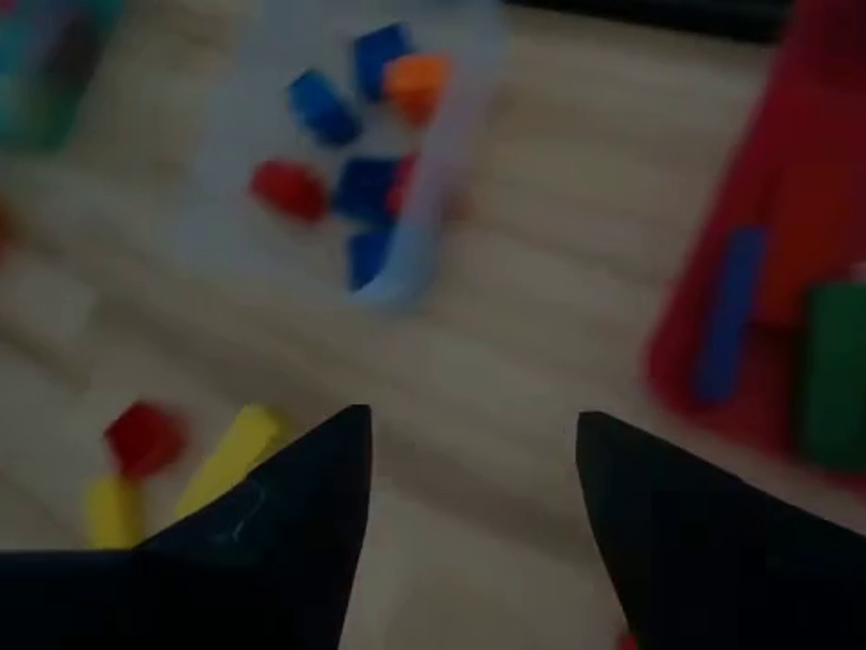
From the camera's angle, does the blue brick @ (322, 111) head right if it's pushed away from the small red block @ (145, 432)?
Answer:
yes
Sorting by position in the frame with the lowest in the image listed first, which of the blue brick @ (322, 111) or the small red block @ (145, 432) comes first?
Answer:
the small red block
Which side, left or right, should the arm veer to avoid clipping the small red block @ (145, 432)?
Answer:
right
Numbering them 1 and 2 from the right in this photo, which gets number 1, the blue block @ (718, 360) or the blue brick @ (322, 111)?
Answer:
the blue block
